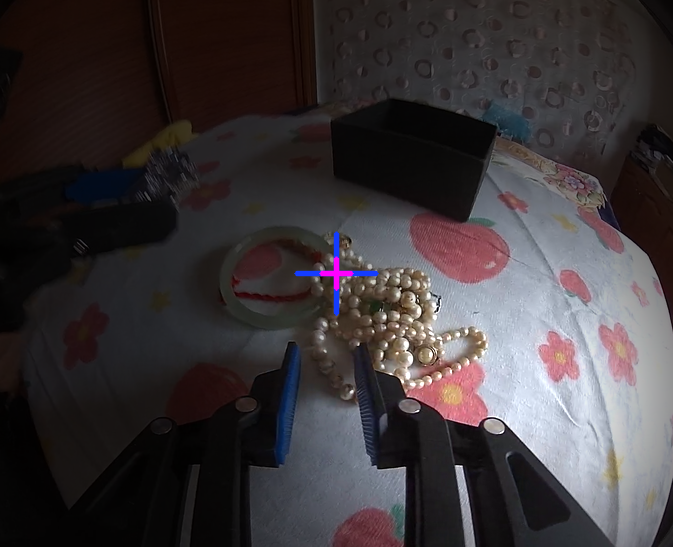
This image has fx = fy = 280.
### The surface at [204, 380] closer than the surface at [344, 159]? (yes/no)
yes

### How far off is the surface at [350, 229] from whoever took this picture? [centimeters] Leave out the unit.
19.9

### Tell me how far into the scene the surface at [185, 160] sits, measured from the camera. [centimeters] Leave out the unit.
11.2

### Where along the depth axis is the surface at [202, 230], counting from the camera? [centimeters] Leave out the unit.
20.5

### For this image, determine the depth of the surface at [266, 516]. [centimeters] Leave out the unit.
8.1

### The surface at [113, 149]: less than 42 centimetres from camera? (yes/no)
no

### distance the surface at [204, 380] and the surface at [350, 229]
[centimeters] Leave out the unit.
13.8

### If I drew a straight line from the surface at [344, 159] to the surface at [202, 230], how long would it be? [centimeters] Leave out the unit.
13.3

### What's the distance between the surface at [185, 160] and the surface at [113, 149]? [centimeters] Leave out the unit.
83.6

